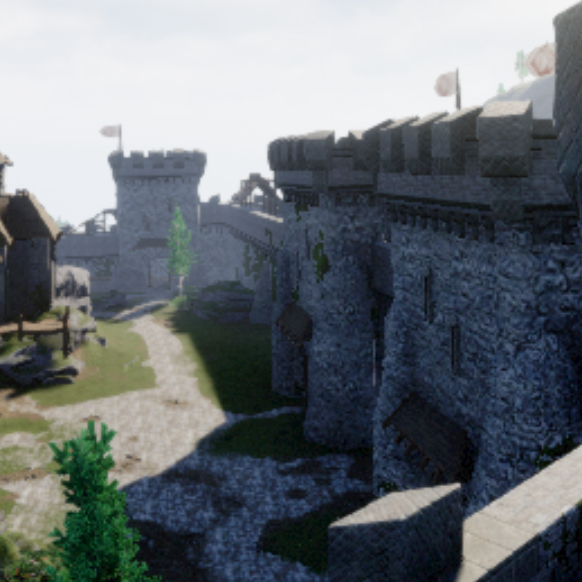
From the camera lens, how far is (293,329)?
4621cm

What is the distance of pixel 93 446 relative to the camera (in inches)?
482

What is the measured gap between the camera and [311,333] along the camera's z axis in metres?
44.3

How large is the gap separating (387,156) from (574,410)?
1134 cm

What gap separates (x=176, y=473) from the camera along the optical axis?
127 ft

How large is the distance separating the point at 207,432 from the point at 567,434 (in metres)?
25.1

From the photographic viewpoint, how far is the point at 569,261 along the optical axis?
2279 centimetres

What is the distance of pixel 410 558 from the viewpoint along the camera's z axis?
961cm

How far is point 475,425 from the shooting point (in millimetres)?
25781

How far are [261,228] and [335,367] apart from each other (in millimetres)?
31615

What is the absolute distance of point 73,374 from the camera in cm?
5205

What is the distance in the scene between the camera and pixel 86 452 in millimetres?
12040

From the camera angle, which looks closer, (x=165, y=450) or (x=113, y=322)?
(x=165, y=450)

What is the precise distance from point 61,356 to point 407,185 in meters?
33.0

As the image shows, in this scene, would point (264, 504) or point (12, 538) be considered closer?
point (12, 538)

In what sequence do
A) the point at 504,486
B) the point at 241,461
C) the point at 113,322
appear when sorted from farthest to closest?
the point at 113,322, the point at 241,461, the point at 504,486

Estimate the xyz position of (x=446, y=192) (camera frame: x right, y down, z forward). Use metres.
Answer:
(5.38, -3.59, 24.90)

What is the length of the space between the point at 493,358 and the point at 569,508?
12.2 m

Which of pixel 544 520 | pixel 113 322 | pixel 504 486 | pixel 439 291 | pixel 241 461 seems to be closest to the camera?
pixel 544 520

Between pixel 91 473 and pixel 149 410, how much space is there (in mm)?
36047

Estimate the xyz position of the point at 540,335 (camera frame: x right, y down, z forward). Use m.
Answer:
(7.57, 1.14, 22.77)

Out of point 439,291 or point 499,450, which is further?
point 439,291

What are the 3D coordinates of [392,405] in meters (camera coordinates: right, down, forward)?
(4.17, 4.39, 31.55)
